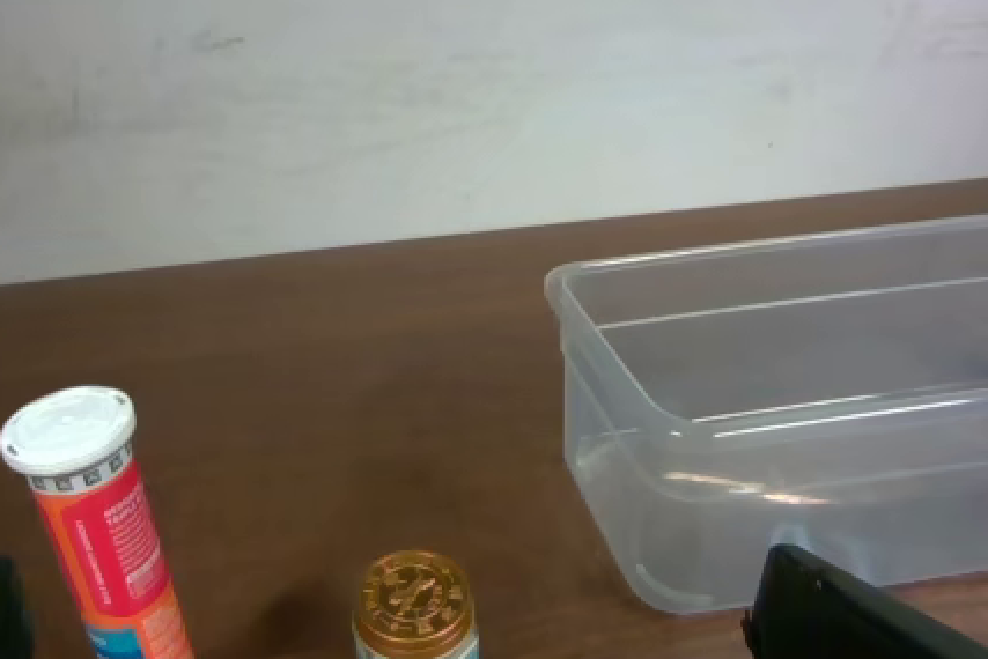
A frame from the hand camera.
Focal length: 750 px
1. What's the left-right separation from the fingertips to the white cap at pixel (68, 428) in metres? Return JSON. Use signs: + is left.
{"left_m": 0.086}
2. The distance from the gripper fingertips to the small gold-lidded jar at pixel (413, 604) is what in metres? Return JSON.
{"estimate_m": 0.158}
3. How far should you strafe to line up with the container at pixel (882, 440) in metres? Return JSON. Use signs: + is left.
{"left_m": -0.169}
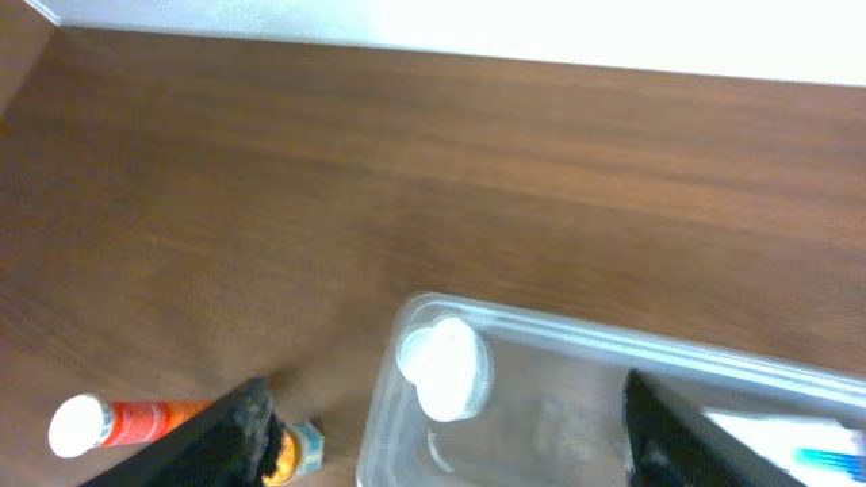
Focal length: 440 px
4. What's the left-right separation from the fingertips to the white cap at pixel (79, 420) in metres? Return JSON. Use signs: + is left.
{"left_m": 0.222}
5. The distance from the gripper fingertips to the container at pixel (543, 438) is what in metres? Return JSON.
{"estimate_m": 0.278}
